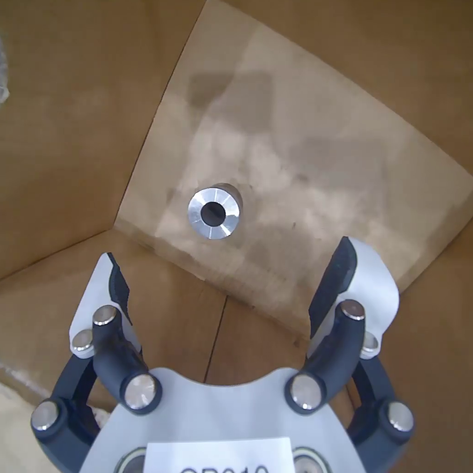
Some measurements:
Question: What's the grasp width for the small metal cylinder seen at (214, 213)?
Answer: ~4.1 cm

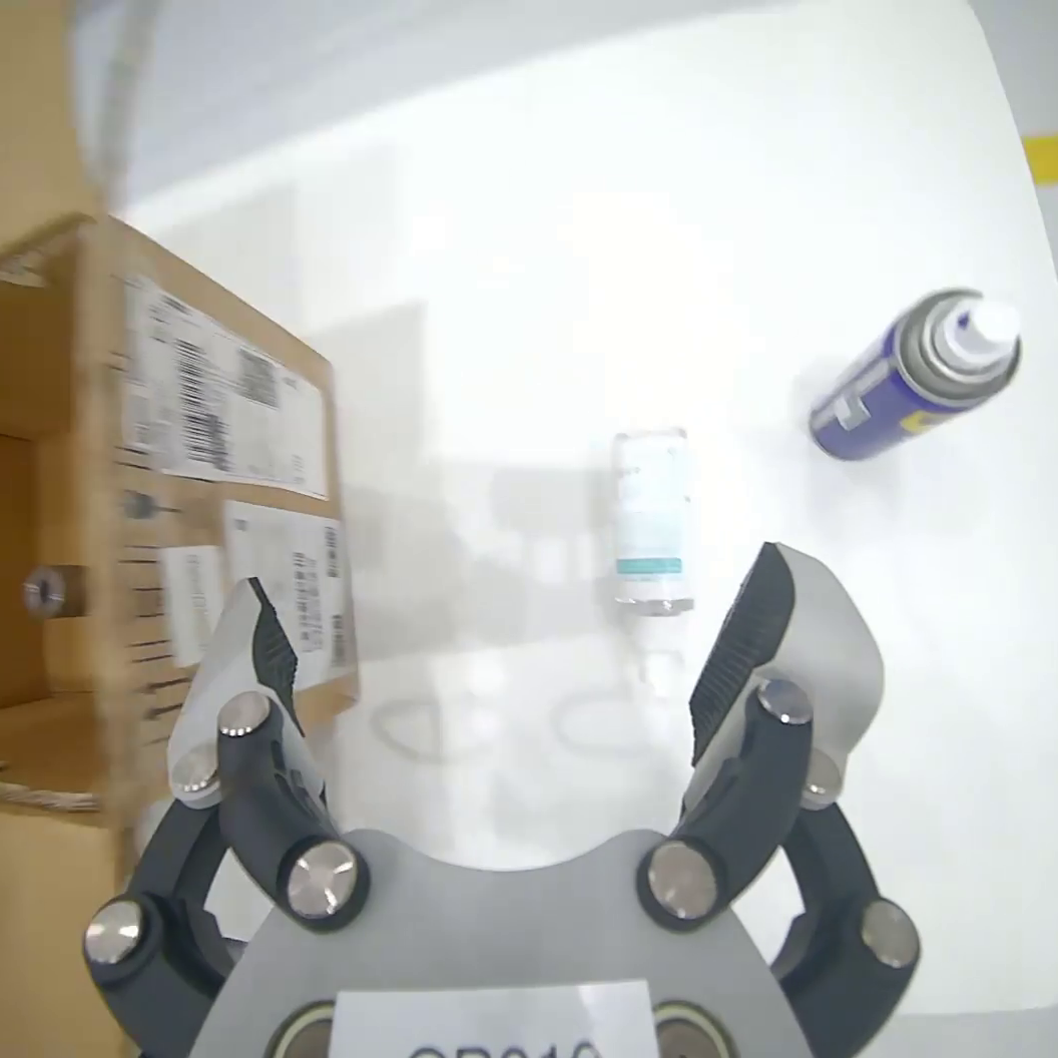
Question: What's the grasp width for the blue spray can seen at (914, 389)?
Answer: ~4.0 cm

